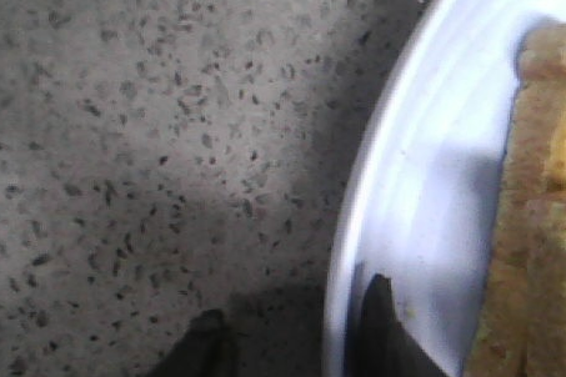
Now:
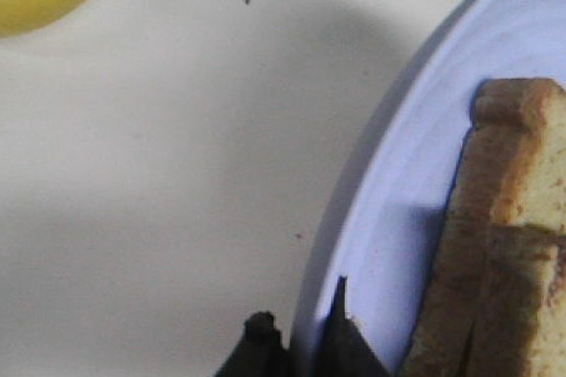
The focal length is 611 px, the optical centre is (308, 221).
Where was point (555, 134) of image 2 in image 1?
moved
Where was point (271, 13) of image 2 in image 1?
out of view
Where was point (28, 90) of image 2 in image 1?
out of view
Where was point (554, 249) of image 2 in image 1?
moved
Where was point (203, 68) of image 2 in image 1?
out of view
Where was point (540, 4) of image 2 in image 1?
out of view
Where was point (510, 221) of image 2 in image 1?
moved
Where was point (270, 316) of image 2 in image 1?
on the gripper
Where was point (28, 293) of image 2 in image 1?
out of view
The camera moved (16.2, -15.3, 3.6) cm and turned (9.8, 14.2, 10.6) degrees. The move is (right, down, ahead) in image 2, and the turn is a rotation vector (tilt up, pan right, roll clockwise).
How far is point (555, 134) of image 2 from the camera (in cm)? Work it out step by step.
Match in image 1: it moved, so can't triangulate
Depth ≈ 15.1 cm
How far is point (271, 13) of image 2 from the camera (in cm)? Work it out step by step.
Match in image 1: out of view, so can't triangulate
Depth ≈ 27.7 cm
